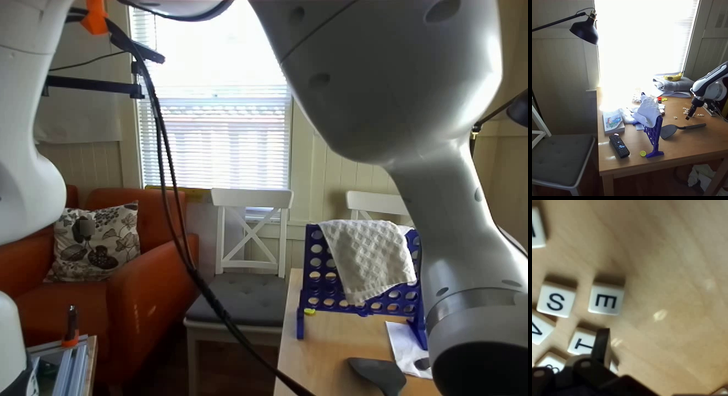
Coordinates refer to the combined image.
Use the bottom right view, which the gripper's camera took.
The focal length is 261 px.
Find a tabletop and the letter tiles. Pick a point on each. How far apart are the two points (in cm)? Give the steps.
Tabletop: at (673, 264), depth: about 14.5 cm
Letter tiles: at (556, 300), depth: about 14.5 cm
Offset across the image: about 6.8 cm
Depth offset = 14.5 - 14.5 = 0.0 cm
Total distance = sqrt(offset across the image^2 + depth offset^2) = sqrt(6.8^2 + 0.0^2) = 6.8 cm
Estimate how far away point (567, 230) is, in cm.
12.8
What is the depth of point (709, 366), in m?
0.193
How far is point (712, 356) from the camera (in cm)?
18.8
